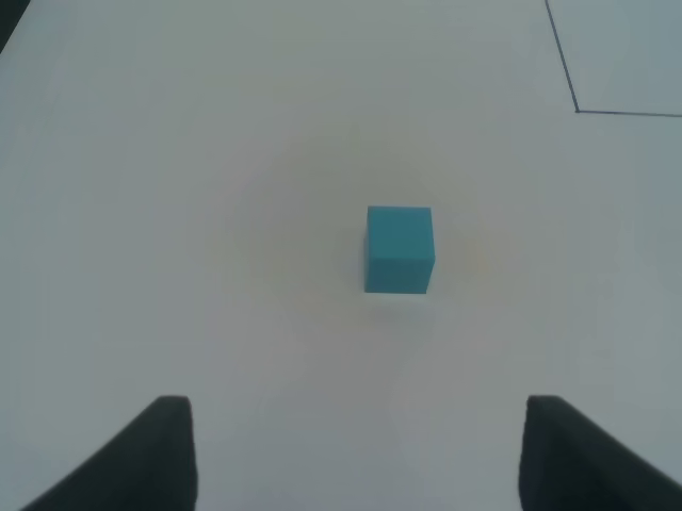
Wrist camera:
From fingertips to the cyan-blue cube near (399, 244), what's the distance?
Answer:
262 mm
